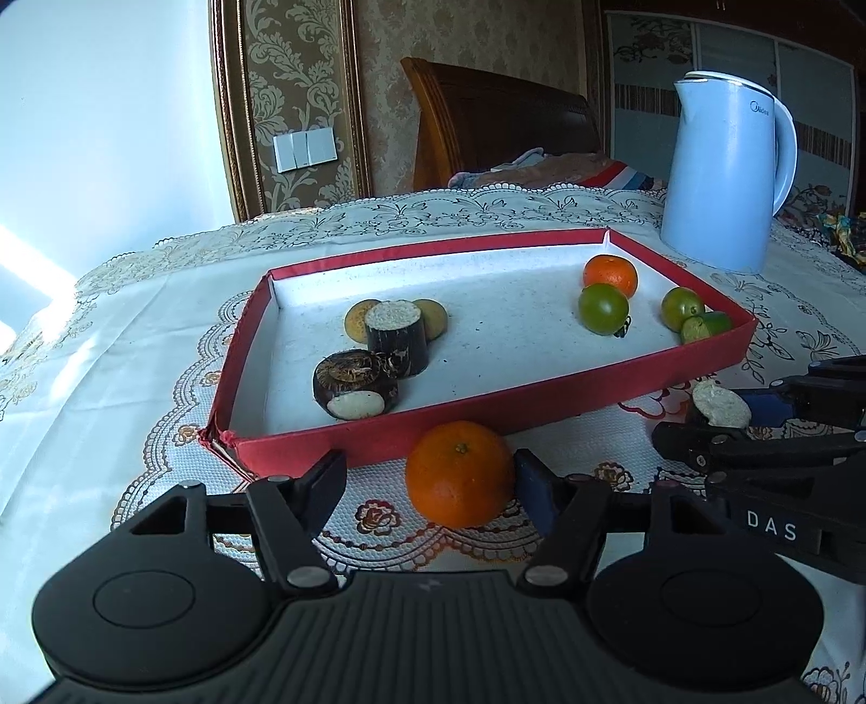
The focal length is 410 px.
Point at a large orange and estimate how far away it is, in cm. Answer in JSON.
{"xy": [461, 465], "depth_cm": 13.9}
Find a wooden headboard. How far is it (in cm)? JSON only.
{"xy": [479, 118], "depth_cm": 123.3}
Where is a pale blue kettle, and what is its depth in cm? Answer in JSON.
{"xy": [735, 152], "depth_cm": 30.2}
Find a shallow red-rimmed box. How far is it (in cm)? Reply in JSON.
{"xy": [515, 279], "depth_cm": 32.8}
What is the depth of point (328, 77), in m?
0.807
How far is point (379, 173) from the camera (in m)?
1.110
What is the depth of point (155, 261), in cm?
49.8
